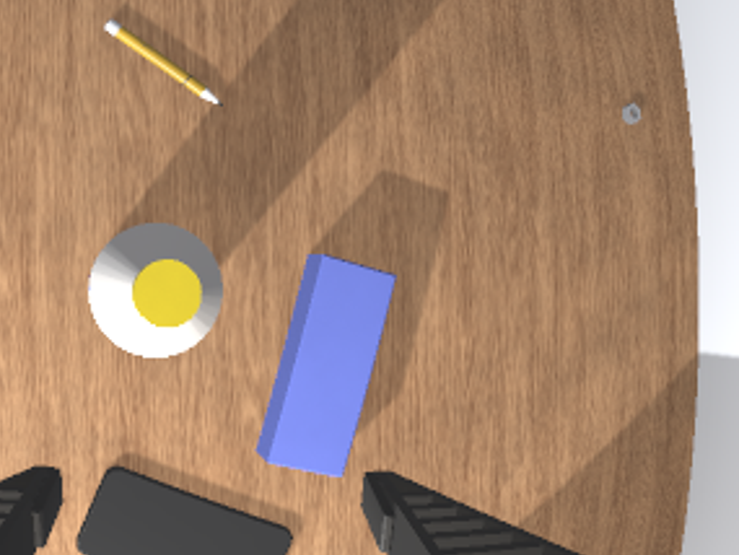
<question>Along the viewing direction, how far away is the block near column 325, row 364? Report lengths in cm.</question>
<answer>48.3 centimetres.</answer>
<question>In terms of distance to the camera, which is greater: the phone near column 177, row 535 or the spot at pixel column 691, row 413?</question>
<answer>The spot at pixel column 691, row 413.</answer>
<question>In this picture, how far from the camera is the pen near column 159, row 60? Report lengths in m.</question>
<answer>0.467 metres.</answer>
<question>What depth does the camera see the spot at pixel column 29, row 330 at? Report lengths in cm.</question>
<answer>44.5 centimetres.</answer>
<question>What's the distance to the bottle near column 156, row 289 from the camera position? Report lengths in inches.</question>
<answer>11.9 inches.</answer>
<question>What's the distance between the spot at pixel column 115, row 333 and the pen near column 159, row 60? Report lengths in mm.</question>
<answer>218 millimetres.</answer>
